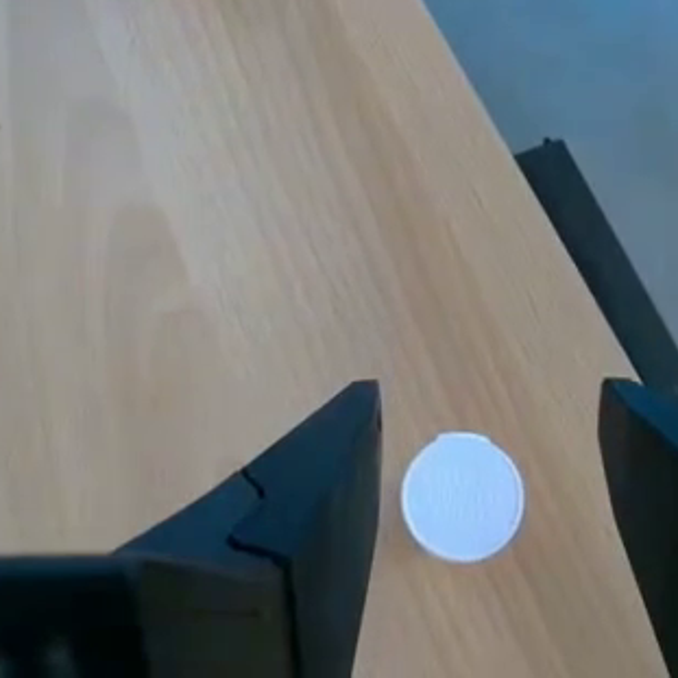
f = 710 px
Question: What's the grasp width for the white cap located at 461,482? Round it.
Answer: To grasp the white cap located at 461,482, the gripper must open about 1 inch.

Question: What's the z-distance of the white cap located at 461,482 from the camera? Round it.
Answer: By my estimate, the white cap located at 461,482 is 6 inches from the camera.

